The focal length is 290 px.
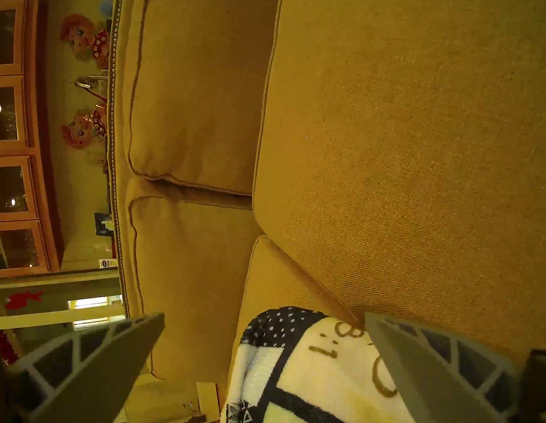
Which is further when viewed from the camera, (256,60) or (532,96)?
(256,60)

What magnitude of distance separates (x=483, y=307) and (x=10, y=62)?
2.07 meters

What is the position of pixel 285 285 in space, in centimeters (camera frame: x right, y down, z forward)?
(2.1, 11.7, 46.4)

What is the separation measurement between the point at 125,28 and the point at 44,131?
1468 mm

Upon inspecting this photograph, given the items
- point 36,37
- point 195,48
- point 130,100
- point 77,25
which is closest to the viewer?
point 195,48

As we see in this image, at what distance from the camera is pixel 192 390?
3.33 metres

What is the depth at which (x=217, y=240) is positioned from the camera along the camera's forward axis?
621mm

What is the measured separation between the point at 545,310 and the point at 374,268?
0.15 m

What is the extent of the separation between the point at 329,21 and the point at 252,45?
177mm

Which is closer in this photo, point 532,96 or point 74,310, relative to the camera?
point 532,96

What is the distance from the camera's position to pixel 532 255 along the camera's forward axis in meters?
0.17

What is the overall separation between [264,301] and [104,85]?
1.88 m

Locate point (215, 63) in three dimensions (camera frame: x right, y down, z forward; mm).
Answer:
(-93, -243, 475)

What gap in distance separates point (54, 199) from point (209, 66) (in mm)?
1950

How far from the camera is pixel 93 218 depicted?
6.816 ft

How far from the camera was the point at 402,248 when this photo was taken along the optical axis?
260 millimetres

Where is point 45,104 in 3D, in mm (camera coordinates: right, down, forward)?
(-1388, -682, 1608)

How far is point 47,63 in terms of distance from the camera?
155.7 cm

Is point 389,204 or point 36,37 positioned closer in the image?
point 389,204

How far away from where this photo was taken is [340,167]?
322mm

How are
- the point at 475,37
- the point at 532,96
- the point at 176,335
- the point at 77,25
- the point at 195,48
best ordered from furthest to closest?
1. the point at 77,25
2. the point at 176,335
3. the point at 195,48
4. the point at 475,37
5. the point at 532,96

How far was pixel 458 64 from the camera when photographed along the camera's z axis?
205 millimetres

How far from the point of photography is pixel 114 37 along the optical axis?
25.14 inches
